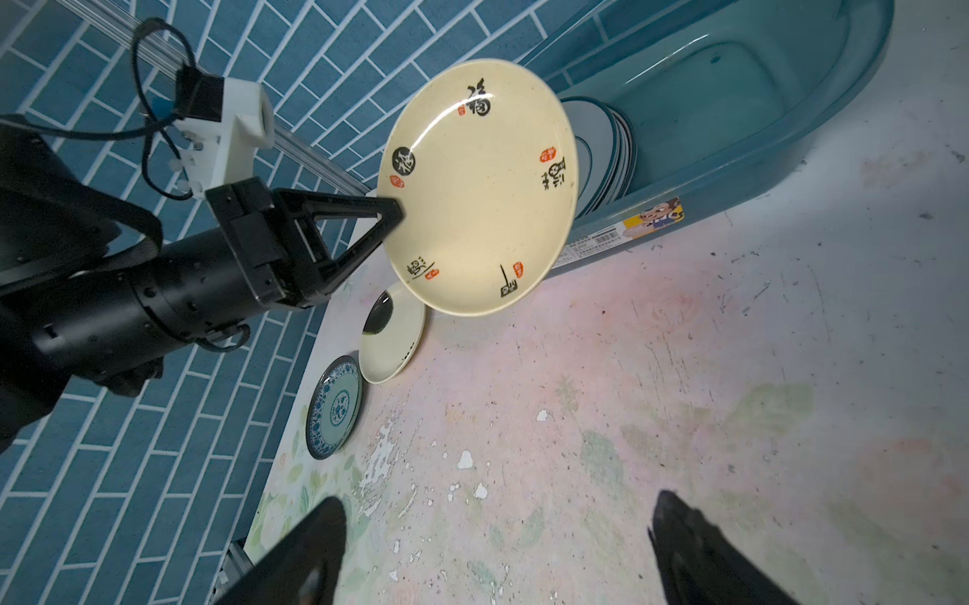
Query: How much farther forward along the approach axis is the pale yellow plate at (479, 167) than the fingertips (millimetres)? Reply in plain English.
Result: Looking down the gripper's axis, the fingertips are behind the pale yellow plate at (479, 167) by 192 mm.
Query: What is the two-direction offset between the gripper axis and the pale yellow plate at (479, 167) (millimetres)? Reply in plain English.
Result: Depth aside, aligning with the pale yellow plate at (479, 167) needs a move of 8 mm to the left and 66 mm up.
Query: Distance the end effector must still advance to come level with the label sticker at (644, 228) (millimetres)? Reply in plain English.
Result: Along where the gripper points, the separation between its tips and the label sticker at (644, 228) is 216 mm.
